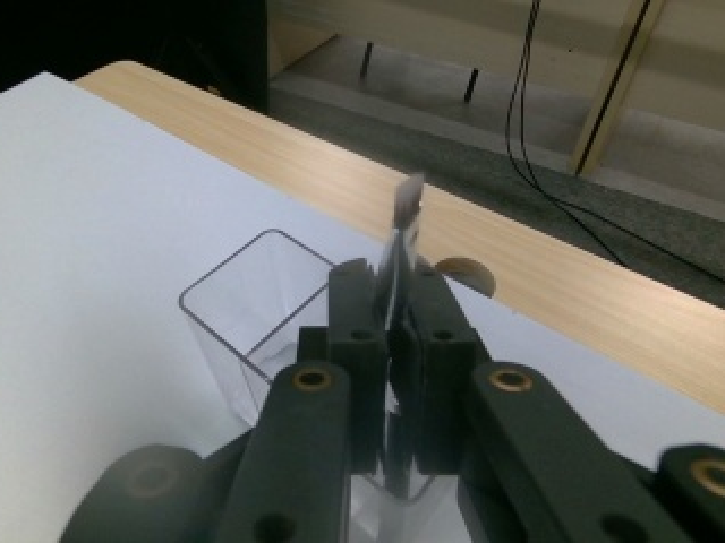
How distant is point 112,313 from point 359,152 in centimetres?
137.5

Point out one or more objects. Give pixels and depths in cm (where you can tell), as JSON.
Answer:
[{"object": "thin pen", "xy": [408, 207]}, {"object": "organizer", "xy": [248, 306], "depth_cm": 24.7}]

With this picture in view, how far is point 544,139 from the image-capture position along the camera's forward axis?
165.7 centimetres

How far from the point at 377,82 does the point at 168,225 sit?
1.682 metres

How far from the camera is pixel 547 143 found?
5.382 ft

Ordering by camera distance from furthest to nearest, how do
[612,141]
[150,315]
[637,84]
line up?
[612,141] → [637,84] → [150,315]

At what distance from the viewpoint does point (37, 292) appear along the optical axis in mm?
343

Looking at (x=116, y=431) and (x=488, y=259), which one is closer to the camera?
(x=116, y=431)

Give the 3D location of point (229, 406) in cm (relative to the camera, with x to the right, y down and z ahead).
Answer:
(-7.7, 7.9, 28.3)

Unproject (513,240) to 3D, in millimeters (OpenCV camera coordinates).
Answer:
(122, -25, 408)

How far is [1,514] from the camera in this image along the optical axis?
0.247 m

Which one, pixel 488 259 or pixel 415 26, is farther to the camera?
pixel 415 26

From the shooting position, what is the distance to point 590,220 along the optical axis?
1425 millimetres

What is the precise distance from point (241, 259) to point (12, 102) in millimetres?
465

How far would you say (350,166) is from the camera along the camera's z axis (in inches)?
18.70

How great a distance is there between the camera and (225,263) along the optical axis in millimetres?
226

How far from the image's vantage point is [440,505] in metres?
0.253

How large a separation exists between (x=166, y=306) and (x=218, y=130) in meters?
0.252
